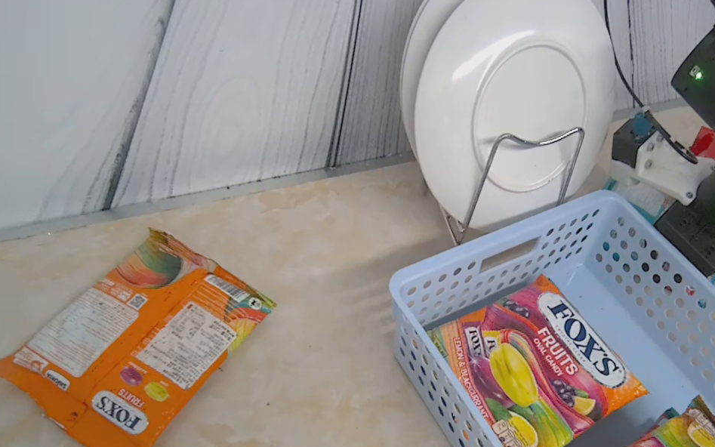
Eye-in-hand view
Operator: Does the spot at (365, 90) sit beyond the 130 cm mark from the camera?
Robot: No.
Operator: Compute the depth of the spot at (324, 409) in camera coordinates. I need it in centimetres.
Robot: 38.7 cm.
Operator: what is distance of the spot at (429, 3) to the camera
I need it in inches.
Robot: 17.6 in.
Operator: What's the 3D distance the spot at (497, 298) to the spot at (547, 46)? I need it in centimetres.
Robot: 20.0 cm.
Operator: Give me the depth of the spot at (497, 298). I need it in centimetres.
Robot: 46.1 cm.
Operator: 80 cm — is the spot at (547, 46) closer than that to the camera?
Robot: Yes.
